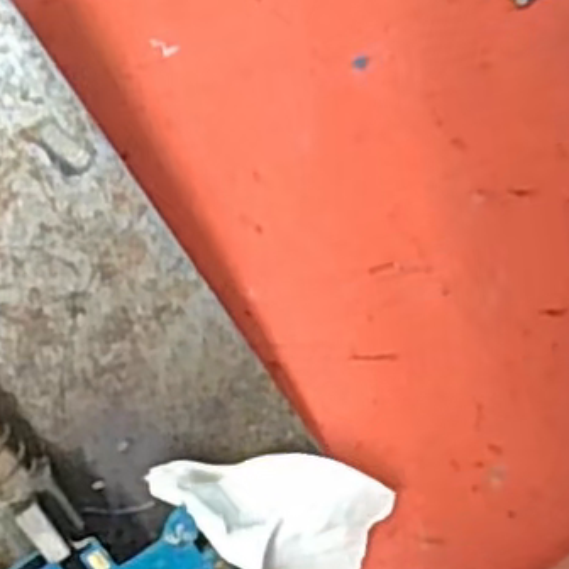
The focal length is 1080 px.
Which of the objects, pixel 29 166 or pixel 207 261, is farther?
pixel 207 261

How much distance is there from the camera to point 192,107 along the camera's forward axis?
18.1 centimetres

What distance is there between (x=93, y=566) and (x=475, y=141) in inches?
3.68

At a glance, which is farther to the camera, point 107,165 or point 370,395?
point 370,395

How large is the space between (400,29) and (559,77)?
28 millimetres

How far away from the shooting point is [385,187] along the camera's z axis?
0.606 feet

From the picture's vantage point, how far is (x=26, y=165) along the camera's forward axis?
15.4 cm

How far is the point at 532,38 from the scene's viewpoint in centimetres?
18.7

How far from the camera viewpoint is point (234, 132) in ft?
0.597

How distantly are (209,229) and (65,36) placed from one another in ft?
0.130

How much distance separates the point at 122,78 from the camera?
0.588 ft

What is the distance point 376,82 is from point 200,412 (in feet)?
0.206

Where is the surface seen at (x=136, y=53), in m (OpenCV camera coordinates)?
(-0.025, -0.038, 0.180)

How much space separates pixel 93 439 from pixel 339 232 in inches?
2.11

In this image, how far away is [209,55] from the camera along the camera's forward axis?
0.595 ft

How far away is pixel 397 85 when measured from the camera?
0.606 feet

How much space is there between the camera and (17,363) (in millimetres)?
160

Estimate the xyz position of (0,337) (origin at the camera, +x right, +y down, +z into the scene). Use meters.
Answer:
(-0.042, 0.008, 0.159)

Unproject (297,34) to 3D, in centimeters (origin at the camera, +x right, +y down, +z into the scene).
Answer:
(0.2, -4.2, 18.3)

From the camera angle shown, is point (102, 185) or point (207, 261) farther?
point (207, 261)
